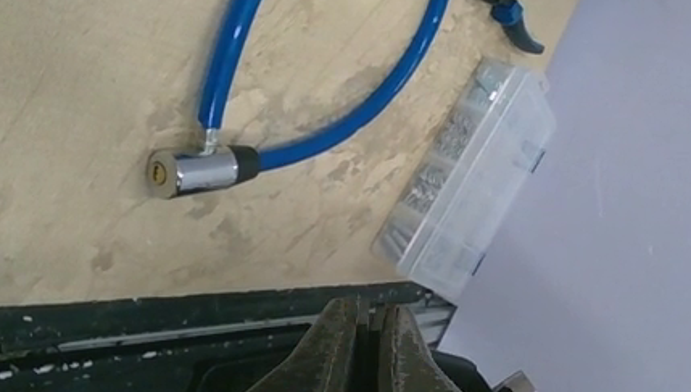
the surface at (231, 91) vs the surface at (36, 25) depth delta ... 9.7 centimetres
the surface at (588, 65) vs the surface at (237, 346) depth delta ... 23.2 centimetres
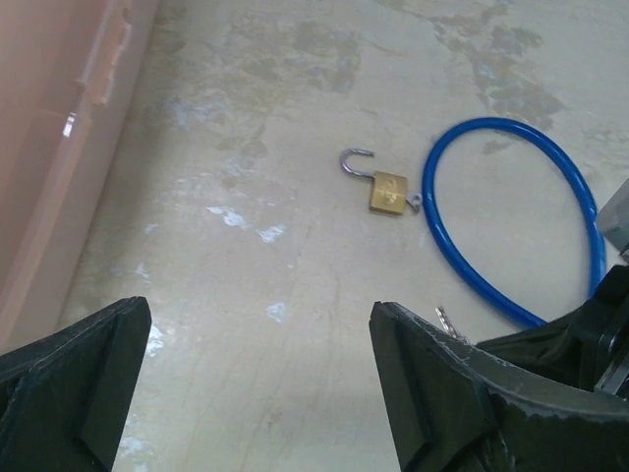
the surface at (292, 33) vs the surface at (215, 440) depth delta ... 11.4 centimetres
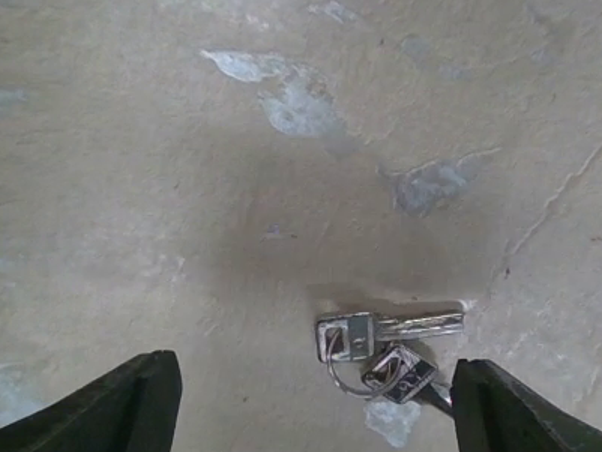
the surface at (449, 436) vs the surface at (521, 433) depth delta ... 9.3 centimetres
